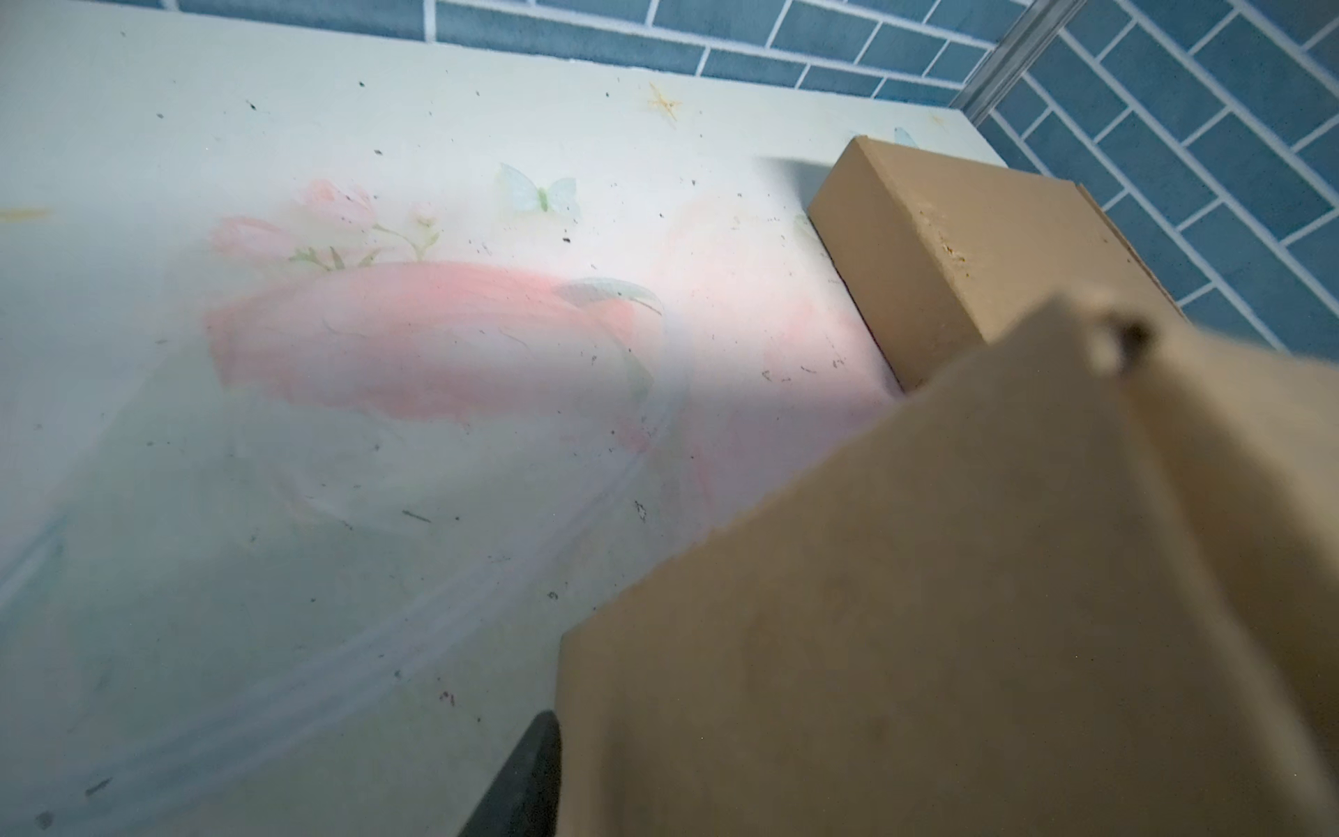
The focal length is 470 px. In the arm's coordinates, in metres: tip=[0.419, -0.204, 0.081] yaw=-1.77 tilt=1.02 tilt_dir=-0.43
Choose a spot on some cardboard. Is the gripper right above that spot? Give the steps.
Cardboard: pixel (955, 242)
Spot straight below the gripper: (568, 735)
Gap right in the image ≈ 0.204 m
Gap up in the image ≈ 0.243 m
Image right, in the arm's axes = (cos(yaw), sin(yaw)) = (cos(-1.77), sin(-1.77)) = (-0.198, -0.980)
Image up, in the arm's axes = (-sin(yaw), cos(yaw)) = (0.980, -0.198)
Move = gap right × image right + gap up × image up = 0.204 × (-0.198, -0.980) + 0.243 × (0.980, -0.198) = (0.198, -0.248) m
Target = tip + move = (0.419, -0.204) + (0.198, -0.248) = (0.617, -0.452) m
Distance to move = √(0.198² + (-0.248)²) = 0.317 m
Lined up (within 0.02 m)? 0.317 ≥ 0.02, so no
